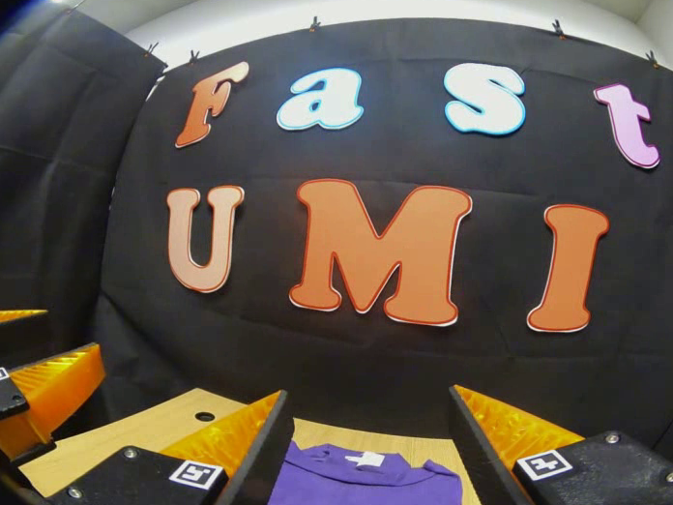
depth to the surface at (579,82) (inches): 17.9
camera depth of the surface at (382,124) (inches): 23.7
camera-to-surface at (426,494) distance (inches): 15.6
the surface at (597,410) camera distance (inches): 19.2
